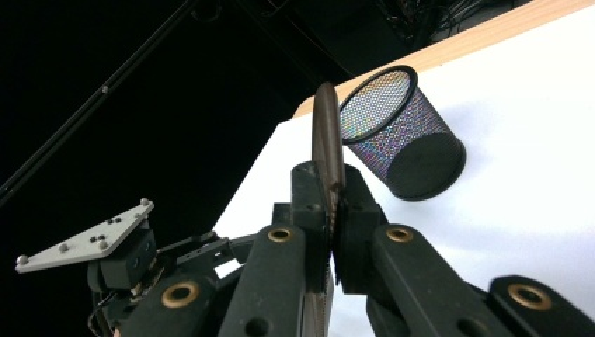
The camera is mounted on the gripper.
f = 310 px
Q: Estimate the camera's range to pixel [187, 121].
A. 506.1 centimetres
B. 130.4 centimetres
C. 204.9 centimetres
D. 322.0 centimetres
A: B
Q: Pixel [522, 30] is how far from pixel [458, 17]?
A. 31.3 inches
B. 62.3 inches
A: B
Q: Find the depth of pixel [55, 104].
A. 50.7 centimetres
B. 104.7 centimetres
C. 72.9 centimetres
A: B
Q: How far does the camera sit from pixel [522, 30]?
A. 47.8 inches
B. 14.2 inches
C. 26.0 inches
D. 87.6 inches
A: B
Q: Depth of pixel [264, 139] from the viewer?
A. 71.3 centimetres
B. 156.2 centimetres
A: B
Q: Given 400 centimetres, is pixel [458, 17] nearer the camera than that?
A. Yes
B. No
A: A
